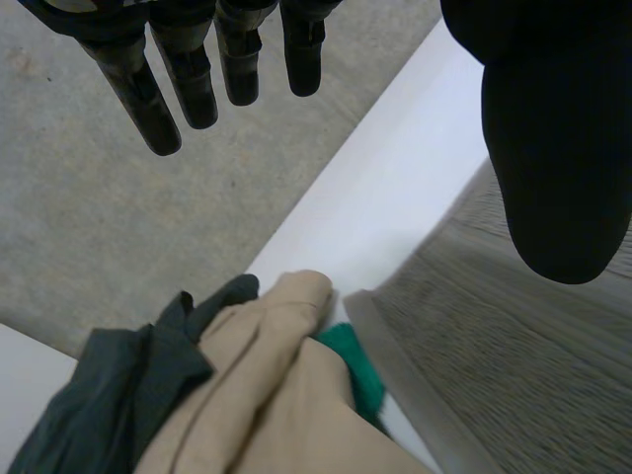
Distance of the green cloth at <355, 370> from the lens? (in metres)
about 0.231 metres
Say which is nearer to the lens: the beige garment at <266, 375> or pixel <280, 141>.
the beige garment at <266, 375>
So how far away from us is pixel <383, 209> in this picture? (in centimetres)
about 37.0 centimetres
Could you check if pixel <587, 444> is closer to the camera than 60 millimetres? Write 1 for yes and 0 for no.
0
